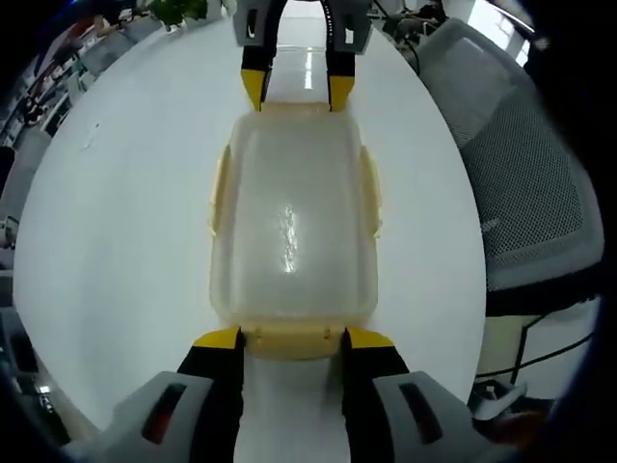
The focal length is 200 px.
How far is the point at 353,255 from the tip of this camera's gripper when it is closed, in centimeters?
5.0

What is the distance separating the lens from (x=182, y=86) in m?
0.20

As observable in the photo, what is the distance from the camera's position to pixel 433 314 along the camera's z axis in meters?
0.13

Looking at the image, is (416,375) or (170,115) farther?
(170,115)

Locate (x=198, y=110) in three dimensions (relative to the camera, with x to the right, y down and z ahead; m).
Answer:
(-0.121, -0.141, 0.181)

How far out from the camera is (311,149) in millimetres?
150

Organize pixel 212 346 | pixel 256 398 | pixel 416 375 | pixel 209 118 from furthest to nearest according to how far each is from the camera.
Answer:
pixel 209 118
pixel 256 398
pixel 212 346
pixel 416 375

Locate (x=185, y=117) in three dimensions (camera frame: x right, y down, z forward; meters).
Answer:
(-0.135, -0.133, 0.179)

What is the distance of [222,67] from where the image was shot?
0.21m

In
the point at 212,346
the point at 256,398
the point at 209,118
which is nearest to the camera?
the point at 212,346

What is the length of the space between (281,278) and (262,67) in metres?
0.16

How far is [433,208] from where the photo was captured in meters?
0.15

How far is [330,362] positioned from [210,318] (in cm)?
8.7

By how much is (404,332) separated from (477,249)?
0.11 metres

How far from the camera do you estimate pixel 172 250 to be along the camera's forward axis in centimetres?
13.7

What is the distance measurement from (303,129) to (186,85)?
0.715ft

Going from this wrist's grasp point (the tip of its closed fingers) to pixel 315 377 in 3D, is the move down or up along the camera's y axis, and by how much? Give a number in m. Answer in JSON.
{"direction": "down", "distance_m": 0.048}

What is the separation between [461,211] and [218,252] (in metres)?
0.21

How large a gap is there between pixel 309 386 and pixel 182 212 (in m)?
0.16

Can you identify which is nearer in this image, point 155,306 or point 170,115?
point 155,306

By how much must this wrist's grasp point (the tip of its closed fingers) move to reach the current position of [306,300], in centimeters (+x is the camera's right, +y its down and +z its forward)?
(0.4, -1.0, -0.6)

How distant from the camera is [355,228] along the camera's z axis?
0.13 meters

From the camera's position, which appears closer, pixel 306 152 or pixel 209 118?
pixel 306 152

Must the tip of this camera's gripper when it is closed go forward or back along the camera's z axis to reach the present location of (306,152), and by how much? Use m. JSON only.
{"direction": "forward", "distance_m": 0.024}

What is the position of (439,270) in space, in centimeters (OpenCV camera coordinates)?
(10.9, 3.0, 13.6)

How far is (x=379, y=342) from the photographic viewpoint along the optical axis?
0.09m

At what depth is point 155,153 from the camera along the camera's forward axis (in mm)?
164
